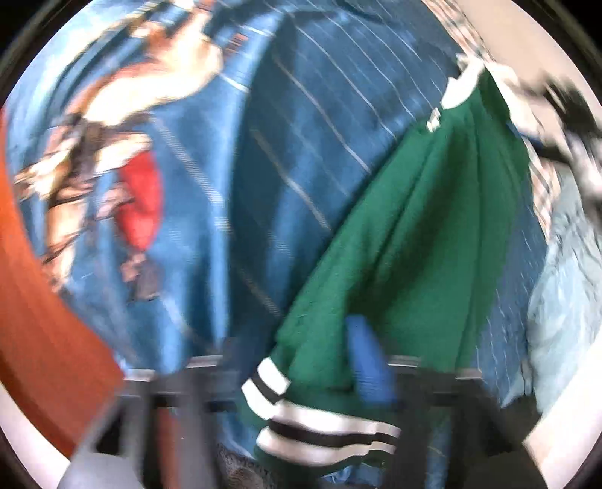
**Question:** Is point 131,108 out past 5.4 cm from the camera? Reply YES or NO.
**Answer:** YES.

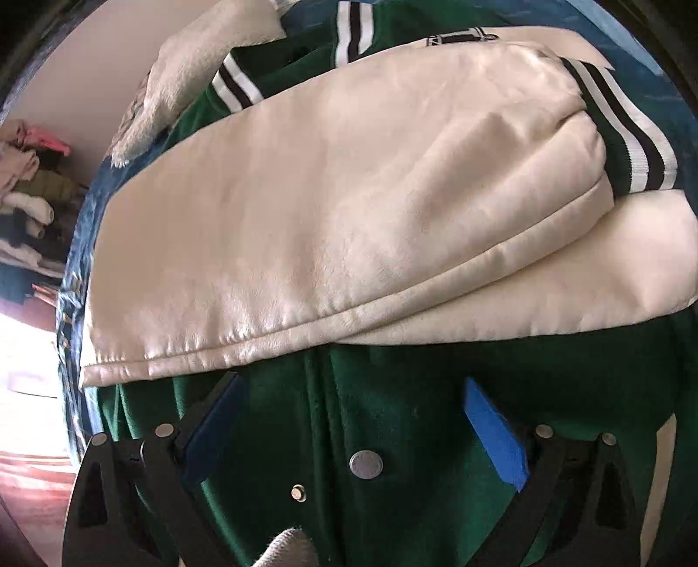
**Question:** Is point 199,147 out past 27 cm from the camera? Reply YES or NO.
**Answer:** NO.

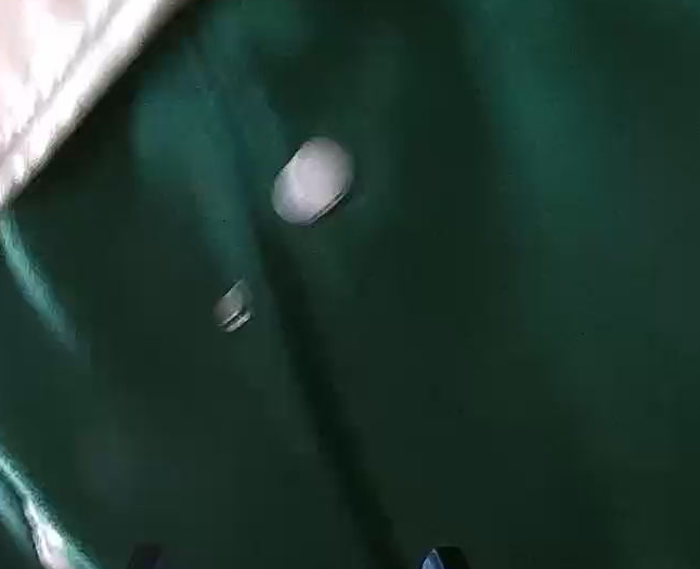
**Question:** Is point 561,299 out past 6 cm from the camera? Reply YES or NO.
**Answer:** YES.

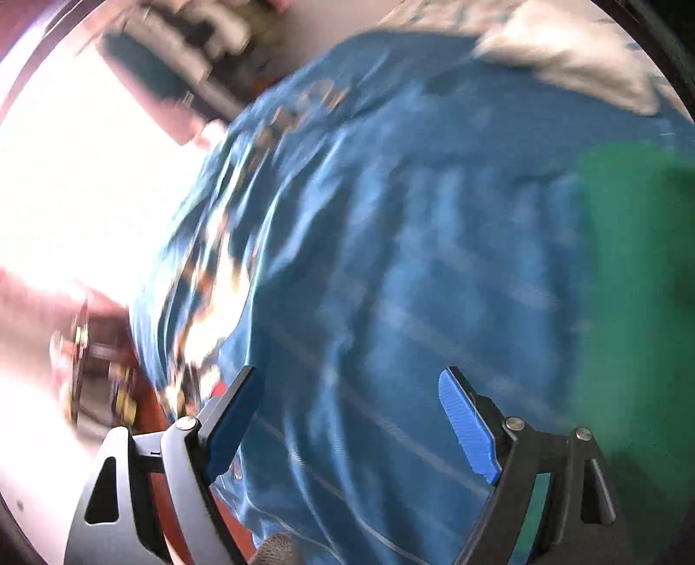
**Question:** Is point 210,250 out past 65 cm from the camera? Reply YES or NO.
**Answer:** NO.

